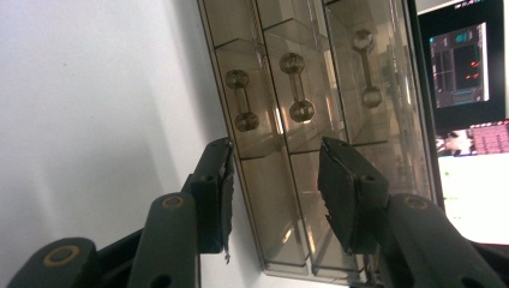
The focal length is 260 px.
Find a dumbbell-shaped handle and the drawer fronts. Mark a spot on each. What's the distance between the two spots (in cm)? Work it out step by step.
Dumbbell-shaped handle: pixel (295, 87), depth ≈ 14.0 cm
Drawer fronts: pixel (282, 108), depth ≈ 14.6 cm
Gap in the image plane ≈ 1.3 cm
Depth gap = 14.6 - 14.0 = 0.6 cm
Straight-line distance = sqrt(gap in the image plane^2 + depth gap^2) = sqrt(1.3^2 + 0.6^2) = 1.4 cm
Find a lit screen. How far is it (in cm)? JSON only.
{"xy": [461, 66], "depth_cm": 127.1}
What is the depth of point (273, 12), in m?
0.139
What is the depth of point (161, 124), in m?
0.125
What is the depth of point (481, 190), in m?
1.358
